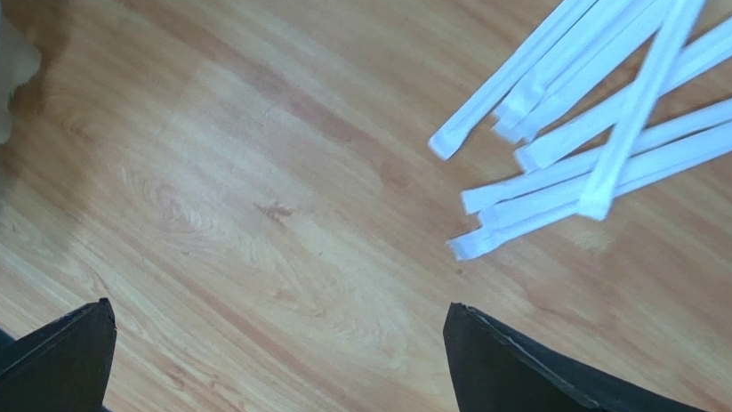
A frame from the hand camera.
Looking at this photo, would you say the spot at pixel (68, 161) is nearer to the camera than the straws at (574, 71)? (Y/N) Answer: N
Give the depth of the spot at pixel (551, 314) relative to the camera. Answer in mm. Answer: The depth is 342 millimeters.
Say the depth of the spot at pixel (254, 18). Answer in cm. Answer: Maybe 33.0 centimeters.
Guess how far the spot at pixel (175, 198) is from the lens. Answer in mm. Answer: Depth: 357 millimeters.
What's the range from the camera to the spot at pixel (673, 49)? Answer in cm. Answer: It's roughly 30.0 centimeters from the lens.
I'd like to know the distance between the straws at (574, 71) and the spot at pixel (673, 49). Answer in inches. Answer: The distance is about 1.7 inches.
